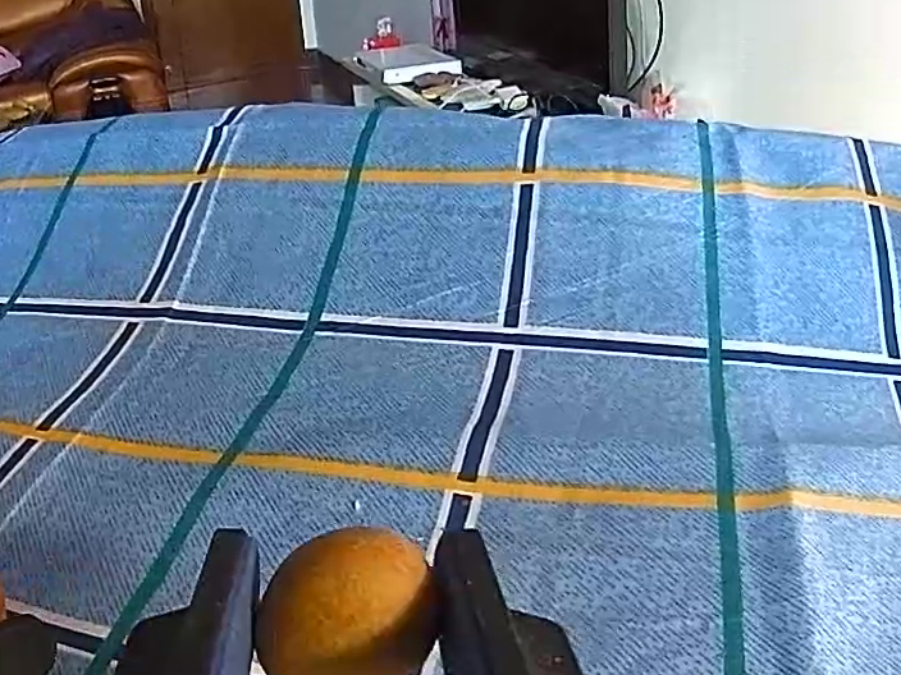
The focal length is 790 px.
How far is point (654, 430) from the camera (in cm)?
24.0
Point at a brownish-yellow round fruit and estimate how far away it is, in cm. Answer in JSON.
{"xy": [347, 611], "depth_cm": 10.3}
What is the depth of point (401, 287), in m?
0.314
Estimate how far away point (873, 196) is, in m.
0.277
